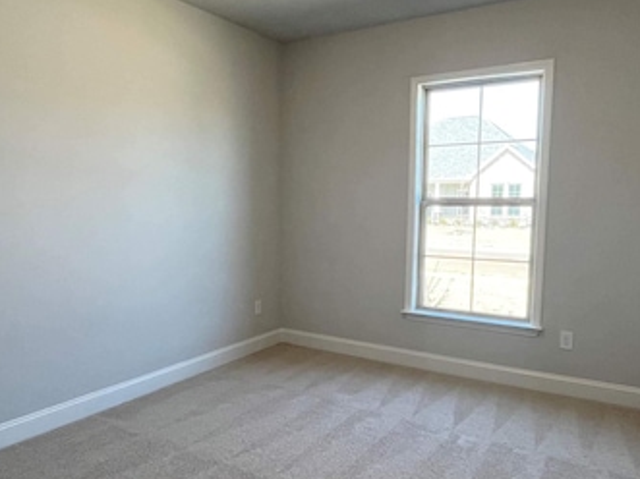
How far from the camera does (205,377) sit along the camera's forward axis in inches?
148

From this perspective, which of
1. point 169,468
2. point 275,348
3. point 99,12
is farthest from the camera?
point 275,348

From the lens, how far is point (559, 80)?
3519mm

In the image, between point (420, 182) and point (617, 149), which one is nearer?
point (617, 149)

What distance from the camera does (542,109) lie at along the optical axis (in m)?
3.61

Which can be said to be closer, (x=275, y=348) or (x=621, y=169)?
(x=621, y=169)

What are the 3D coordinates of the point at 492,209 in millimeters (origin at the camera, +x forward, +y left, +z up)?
(3855, -1207, 204)

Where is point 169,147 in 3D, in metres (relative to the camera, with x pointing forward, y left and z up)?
(3.56, 1.03, 0.61)

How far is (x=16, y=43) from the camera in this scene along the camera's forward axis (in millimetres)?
2659

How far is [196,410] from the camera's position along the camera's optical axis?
3158 mm

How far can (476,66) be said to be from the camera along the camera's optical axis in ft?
12.4

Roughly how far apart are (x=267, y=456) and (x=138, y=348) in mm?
1258

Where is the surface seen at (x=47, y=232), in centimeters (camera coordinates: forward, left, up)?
(283, 150, 3)

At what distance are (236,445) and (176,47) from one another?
2583 millimetres

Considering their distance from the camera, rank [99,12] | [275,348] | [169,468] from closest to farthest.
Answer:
[169,468], [99,12], [275,348]

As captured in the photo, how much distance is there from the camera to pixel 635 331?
3.39 metres

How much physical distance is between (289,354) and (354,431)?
1524 millimetres

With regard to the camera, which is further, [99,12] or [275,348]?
[275,348]

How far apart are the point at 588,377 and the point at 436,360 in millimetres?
1003

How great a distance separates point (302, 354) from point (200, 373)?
0.93 meters

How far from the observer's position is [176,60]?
3598 mm

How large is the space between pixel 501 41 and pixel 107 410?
3488 millimetres

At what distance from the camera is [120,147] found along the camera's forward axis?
3220mm
